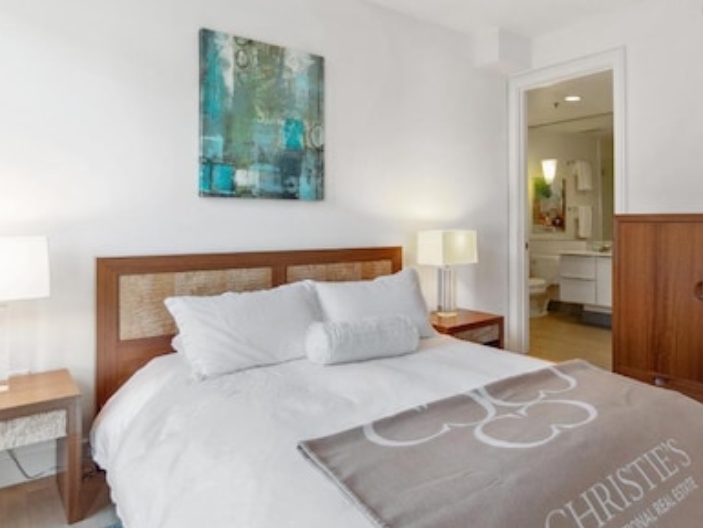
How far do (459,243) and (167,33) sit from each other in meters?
2.10

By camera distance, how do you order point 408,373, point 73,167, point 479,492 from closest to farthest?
point 479,492, point 408,373, point 73,167

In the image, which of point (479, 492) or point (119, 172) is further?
point (119, 172)

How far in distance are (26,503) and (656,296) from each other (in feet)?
10.8

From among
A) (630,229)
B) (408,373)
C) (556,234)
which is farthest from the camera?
(556,234)

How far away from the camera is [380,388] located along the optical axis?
2048 millimetres

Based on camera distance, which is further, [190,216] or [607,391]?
[190,216]

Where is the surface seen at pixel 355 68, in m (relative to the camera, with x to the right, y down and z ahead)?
(0.03, -1.28, 3.43)

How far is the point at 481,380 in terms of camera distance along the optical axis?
6.88 feet

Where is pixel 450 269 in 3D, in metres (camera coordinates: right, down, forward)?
(0.72, 0.03, 3.82)

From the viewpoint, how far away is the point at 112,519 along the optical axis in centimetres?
235

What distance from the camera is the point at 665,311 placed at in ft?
9.75

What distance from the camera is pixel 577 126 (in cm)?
660

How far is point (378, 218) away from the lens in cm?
360

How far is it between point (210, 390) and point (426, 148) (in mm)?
2399

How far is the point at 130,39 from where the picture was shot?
2.73 meters

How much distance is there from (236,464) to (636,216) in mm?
2693

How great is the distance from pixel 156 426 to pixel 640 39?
3.64m

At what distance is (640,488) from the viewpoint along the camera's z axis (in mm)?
1409

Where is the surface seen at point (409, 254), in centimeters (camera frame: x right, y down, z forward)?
(43, -7, 378)

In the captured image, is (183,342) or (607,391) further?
(183,342)

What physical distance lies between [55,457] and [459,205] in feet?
9.43

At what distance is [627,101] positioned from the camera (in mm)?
3493
